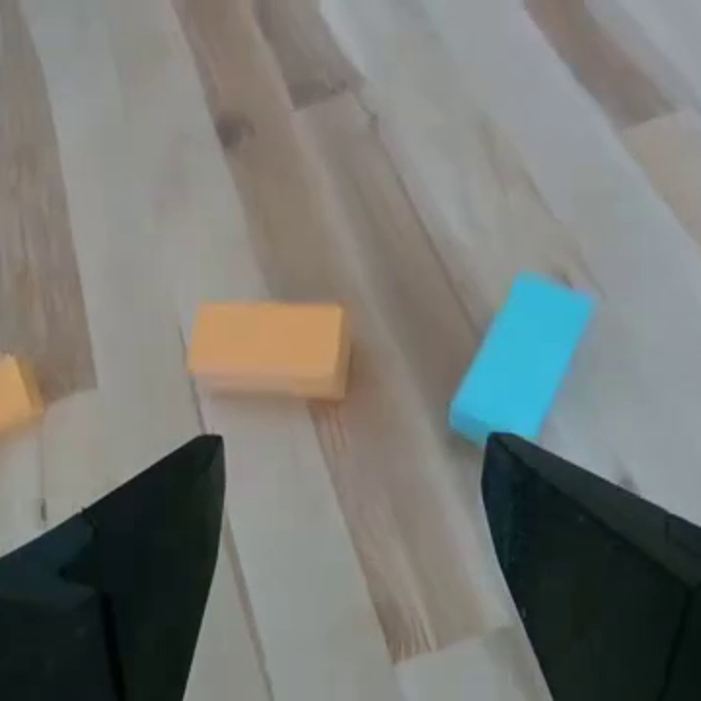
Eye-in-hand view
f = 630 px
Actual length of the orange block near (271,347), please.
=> 6.3 cm
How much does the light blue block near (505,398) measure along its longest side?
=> 6.5 cm
